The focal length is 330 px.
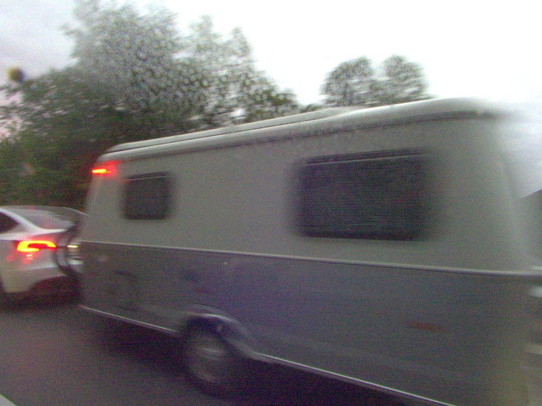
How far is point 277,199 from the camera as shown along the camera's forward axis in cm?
239

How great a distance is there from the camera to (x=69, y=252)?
4713 millimetres

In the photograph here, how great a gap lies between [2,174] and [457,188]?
2493 inches

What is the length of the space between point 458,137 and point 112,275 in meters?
4.95

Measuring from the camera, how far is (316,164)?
2261mm

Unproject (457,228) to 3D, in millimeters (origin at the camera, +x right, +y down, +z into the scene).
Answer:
(1030, 134, 1842)

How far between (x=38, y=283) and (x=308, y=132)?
4.36m

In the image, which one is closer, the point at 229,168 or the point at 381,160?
the point at 381,160

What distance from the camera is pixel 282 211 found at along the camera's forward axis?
2352 millimetres

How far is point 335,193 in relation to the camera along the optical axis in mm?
2170

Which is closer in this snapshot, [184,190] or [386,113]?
[386,113]

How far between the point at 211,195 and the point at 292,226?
816mm

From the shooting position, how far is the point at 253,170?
99.0 inches

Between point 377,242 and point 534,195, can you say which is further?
point 377,242

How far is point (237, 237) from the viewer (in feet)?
8.26

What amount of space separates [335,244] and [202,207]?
122 cm

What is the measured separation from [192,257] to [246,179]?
31.5 inches

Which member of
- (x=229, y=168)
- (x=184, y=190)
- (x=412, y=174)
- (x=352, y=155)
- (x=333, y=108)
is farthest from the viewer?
(x=184, y=190)

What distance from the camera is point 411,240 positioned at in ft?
6.11

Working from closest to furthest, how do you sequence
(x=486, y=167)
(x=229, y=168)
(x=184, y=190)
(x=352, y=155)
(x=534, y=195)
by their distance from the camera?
(x=534, y=195)
(x=486, y=167)
(x=352, y=155)
(x=229, y=168)
(x=184, y=190)

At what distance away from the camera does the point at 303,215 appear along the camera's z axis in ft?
7.45

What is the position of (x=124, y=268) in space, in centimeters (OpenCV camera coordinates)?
(-146, 62, 328)

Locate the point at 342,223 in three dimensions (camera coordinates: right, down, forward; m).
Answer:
(0.46, 0.13, 2.12)
